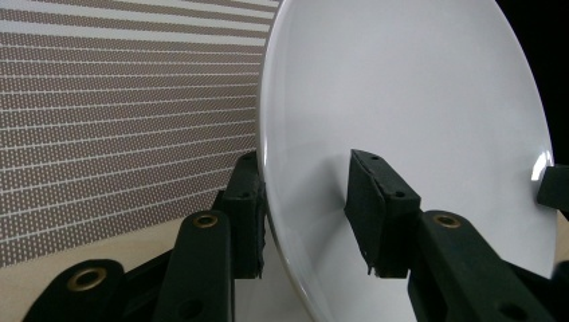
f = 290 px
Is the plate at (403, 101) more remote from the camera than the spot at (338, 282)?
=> yes
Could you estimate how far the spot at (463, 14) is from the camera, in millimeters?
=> It's roughly 161 mm from the lens.
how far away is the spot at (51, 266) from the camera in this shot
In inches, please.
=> That's 5.6 in.
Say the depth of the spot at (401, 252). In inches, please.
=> Roughly 3.0 in.
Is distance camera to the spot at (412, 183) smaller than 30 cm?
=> yes
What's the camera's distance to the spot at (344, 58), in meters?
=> The spot at (344, 58) sits about 0.118 m away.
